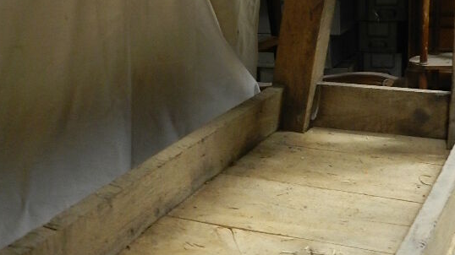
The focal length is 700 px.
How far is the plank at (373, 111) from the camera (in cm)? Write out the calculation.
Endpoints: (316, 103), (448, 114)
Physical span ≈ 32.3 cm
Span in pixels = √((448 − 316)² + (114 − 103)²) = 132 px
Distance from the camera = focal length × physical span / span in pixels = 700 × 32.3 / 132 = 171.3 cm
